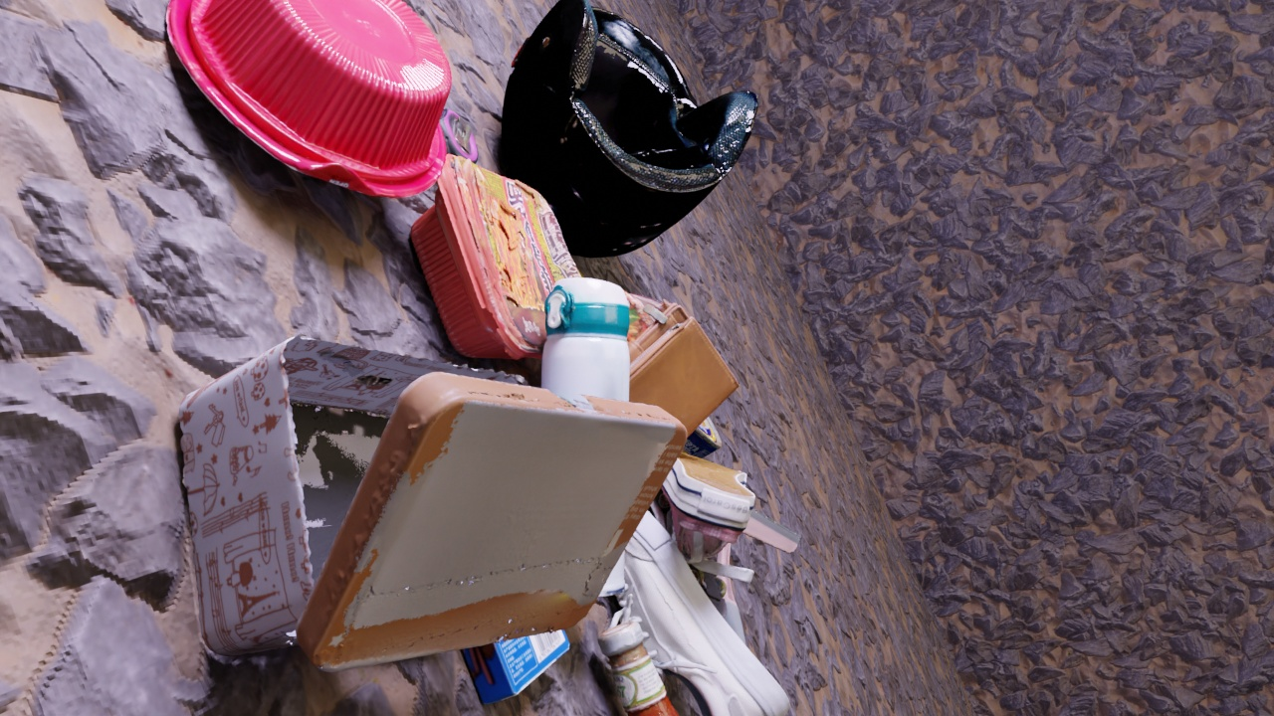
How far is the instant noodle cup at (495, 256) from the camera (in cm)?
73.5
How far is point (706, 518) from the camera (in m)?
0.772
